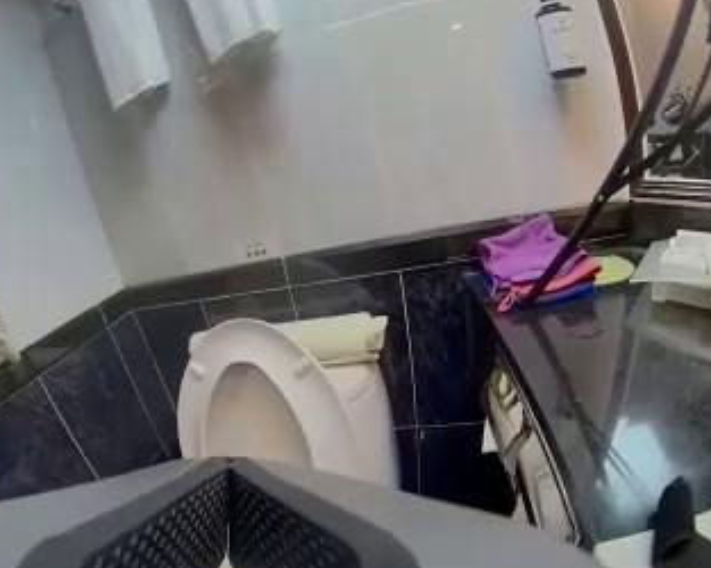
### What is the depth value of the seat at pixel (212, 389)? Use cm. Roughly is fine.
56

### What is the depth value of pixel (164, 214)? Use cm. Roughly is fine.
68

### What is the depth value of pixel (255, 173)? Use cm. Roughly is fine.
64

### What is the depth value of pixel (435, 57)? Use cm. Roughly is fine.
56

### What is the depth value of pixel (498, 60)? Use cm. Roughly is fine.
55

